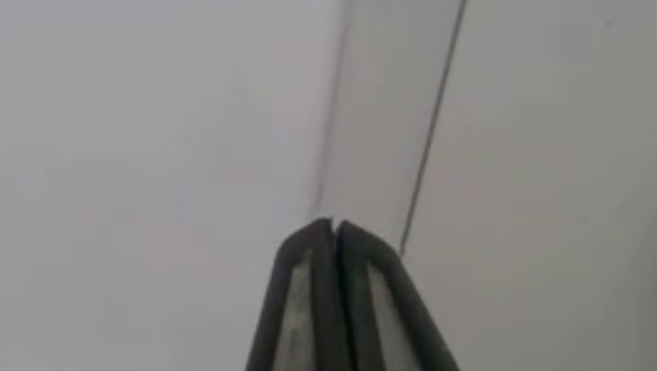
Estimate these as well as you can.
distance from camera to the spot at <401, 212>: 460 millimeters.
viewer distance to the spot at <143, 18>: 645 millimeters.
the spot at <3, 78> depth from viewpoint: 660 millimeters.
